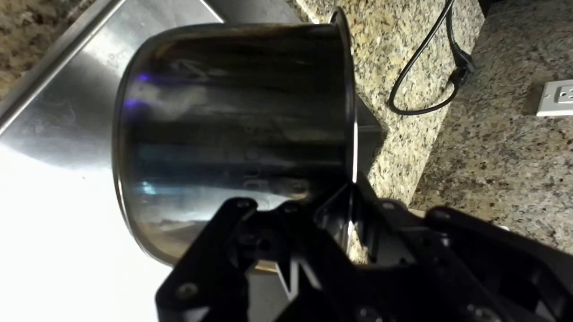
[request] Find the distance between point [230, 176] and the camera. (in mm) Reply in plain English.
[reply] The camera is 151 mm from point [230, 176].
[request] Find the distance between point [483, 120] and the camera. (in mm) Reply in plain English.
[reply] The camera is 571 mm from point [483, 120].
[request] Find the distance between point [399, 155] and the camera. (in mm) Reply in plain English.
[reply] The camera is 543 mm from point [399, 155].
[request] Find the distance between point [217, 232] and the camera. (in mm) Reply in plain English.
[reply] The camera is 109 mm from point [217, 232].
[request] Find the distance between point [411, 116] and the camera. (in mm) Reply in plain English.
[reply] The camera is 557 mm from point [411, 116].
[request] Find the distance between point [95, 212] and the camera. (in mm) Reply in plain English.
[reply] The camera is 415 mm from point [95, 212].
[request] From the camera, how far is point [461, 118]? (in mm) Reply in plain English.
[reply] 602 mm.
[request] what's the real distance point [399, 155] to point [461, 118]
(in mm) Reply in plain English.
[reply] Around 161 mm, point to point.
